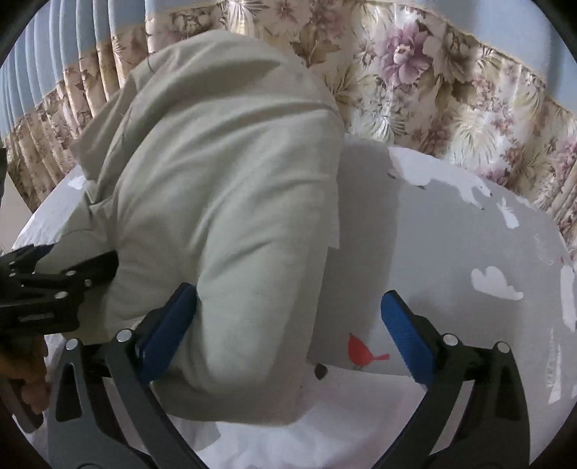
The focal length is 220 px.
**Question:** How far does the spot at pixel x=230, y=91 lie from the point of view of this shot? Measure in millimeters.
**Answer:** 120 millimetres

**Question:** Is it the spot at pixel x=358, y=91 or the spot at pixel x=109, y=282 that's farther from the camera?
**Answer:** the spot at pixel x=358, y=91

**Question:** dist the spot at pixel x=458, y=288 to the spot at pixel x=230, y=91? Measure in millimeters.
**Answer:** 225 millimetres

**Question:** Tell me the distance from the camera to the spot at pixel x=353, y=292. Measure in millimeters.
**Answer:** 143 millimetres

